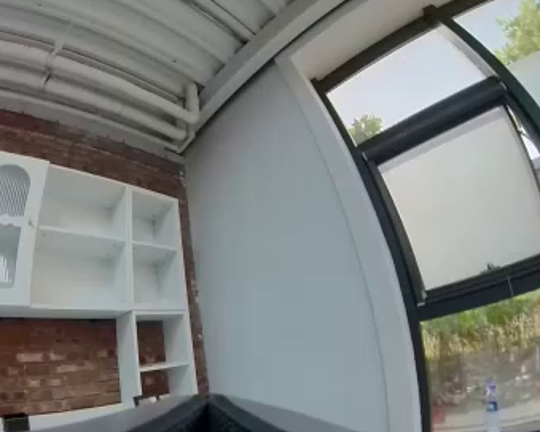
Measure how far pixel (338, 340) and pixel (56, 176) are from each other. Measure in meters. roughly 1.440 metres
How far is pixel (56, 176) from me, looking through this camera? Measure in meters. roughly 0.851 metres
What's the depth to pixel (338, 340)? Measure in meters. roughly 0.907 metres
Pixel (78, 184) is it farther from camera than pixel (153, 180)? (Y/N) N
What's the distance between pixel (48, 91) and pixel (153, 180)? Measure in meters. roughly 0.903 metres
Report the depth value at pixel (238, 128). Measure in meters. roughly 1.662 metres
